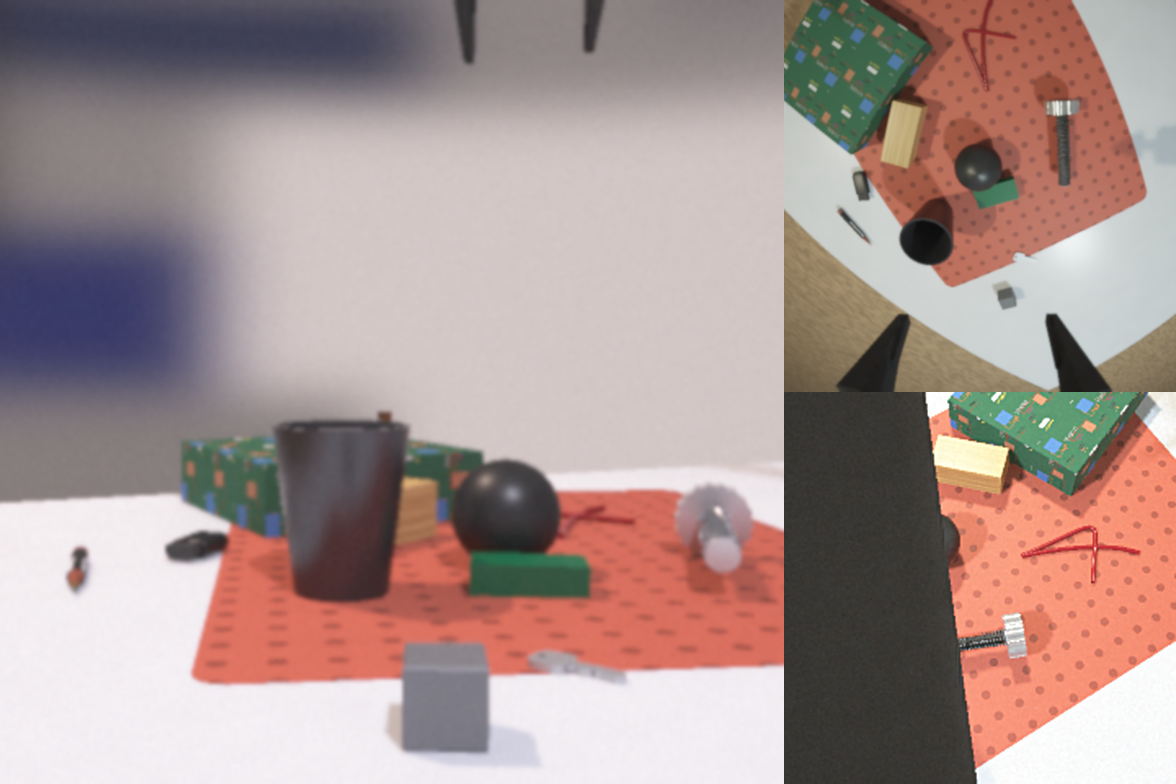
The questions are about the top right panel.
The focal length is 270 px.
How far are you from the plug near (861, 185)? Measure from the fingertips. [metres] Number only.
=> 0.357
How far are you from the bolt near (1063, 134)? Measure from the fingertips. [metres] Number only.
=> 0.298
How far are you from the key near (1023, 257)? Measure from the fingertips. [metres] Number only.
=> 0.356
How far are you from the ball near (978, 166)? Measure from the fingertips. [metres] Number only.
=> 0.240
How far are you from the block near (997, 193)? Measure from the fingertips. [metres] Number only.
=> 0.293
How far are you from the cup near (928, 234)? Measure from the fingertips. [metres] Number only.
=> 0.313
